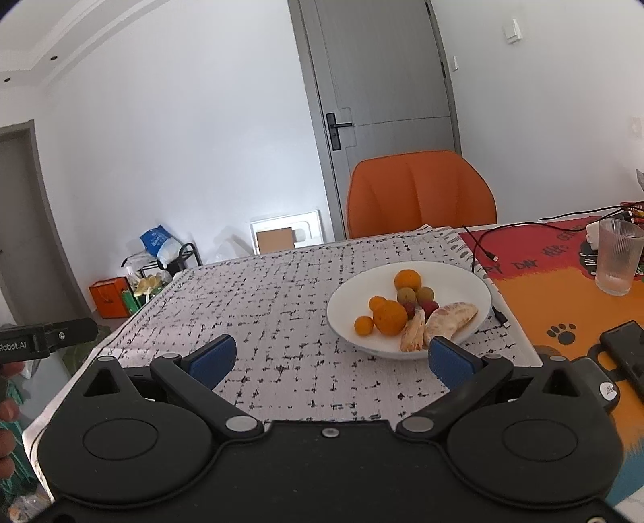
1. Could you tell me how far apart the white plate at (x=475, y=286) and the orange chair at (x=421, y=193) really are (metres)? Reply in plain English.
A string stretched from the white plate at (x=475, y=286) to the orange chair at (x=421, y=193) would measure 0.62 meters.
2. How far would I have to move to get from the point at (x=236, y=123) to the point at (x=328, y=189) in a straight line (metres)? Reply in plain English.
The point at (x=236, y=123) and the point at (x=328, y=189) sit about 0.74 meters from each other.
3. Where along the depth axis is the point at (x=314, y=209), counting from the camera (metres)? Reply in plain English.
The camera is separated from the point at (x=314, y=209) by 1.90 meters.
